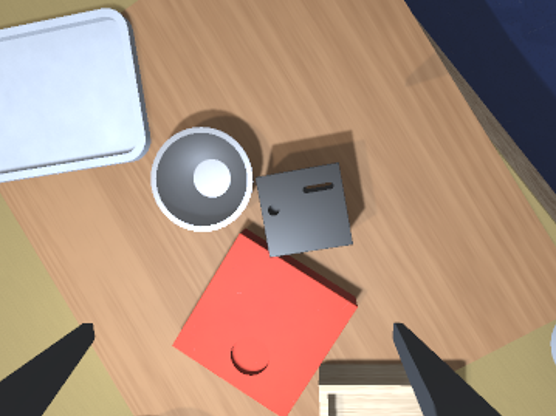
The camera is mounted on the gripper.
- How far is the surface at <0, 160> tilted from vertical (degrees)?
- around 90 degrees
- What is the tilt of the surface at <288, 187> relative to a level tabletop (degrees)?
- around 0 degrees
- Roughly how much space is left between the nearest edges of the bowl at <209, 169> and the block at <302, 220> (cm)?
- around 0.6 cm
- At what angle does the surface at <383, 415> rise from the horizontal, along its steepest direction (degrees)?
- around 0 degrees
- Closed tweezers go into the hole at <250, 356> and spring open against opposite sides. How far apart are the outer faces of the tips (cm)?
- around 3.7 cm
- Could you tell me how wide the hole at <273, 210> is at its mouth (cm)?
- around 1.0 cm
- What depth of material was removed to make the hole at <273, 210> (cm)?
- around 0.8 cm
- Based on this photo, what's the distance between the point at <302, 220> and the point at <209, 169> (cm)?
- around 11.6 cm
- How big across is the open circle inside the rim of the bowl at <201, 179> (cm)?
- around 8.4 cm
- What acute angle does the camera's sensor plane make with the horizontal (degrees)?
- around 10 degrees
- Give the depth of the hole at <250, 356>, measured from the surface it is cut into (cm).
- around 0.7 cm
